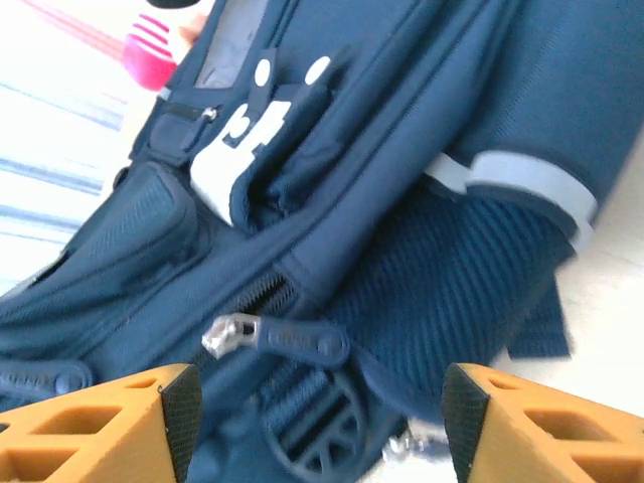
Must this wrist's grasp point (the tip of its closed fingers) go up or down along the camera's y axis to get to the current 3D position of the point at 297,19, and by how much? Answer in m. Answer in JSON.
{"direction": "up", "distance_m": 0.161}

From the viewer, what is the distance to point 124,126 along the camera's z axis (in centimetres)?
60.7

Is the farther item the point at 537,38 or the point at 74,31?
the point at 74,31

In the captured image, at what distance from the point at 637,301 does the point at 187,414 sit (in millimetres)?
174

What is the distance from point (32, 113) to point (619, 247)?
2.369 ft

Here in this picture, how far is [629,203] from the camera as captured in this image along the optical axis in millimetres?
167

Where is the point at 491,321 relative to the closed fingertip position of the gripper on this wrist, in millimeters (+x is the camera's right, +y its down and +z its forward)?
(51, -9, 26)

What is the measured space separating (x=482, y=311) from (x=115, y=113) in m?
0.707

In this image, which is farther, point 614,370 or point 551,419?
point 614,370

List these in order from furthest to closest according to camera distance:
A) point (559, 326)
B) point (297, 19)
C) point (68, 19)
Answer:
point (68, 19) > point (297, 19) > point (559, 326)

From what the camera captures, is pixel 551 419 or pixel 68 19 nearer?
pixel 551 419

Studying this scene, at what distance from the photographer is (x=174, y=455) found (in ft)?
0.263

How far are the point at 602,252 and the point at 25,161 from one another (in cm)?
72.3

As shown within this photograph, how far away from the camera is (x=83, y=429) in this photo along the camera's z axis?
73 millimetres

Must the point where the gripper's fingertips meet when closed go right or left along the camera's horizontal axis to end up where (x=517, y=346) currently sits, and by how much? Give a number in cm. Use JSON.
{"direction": "right", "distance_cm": 8.6}

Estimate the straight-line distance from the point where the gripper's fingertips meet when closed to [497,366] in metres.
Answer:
0.130

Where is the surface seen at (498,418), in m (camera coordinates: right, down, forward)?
(0.031, 0.031, 0.068)

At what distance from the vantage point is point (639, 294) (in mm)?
159

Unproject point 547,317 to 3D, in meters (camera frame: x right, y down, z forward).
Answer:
(0.097, 0.033, 0.167)

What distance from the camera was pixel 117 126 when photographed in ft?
2.189

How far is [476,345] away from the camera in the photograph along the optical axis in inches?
4.71

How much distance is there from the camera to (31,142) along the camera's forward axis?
0.595 meters

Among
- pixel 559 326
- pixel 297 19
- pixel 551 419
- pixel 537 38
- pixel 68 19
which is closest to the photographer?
pixel 551 419

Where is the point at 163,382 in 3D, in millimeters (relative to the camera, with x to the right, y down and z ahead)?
(-31, 29, 79)

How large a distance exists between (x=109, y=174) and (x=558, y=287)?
701 mm

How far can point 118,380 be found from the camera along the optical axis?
0.082m
